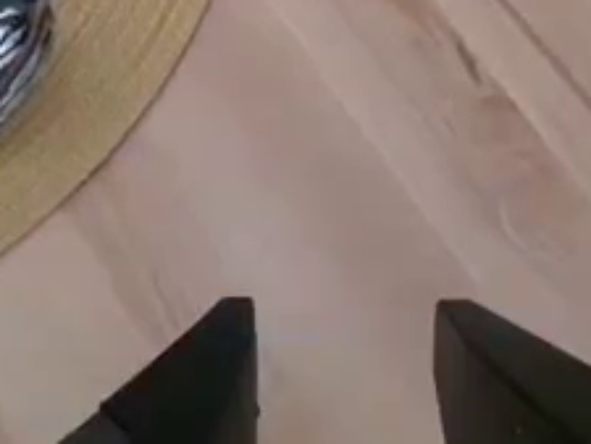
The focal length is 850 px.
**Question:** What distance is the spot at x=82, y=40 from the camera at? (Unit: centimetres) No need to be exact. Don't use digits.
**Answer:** Twenty-six centimetres

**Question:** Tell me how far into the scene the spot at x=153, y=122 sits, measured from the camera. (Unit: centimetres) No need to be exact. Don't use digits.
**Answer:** Twenty-six centimetres

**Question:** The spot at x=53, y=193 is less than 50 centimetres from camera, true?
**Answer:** Yes

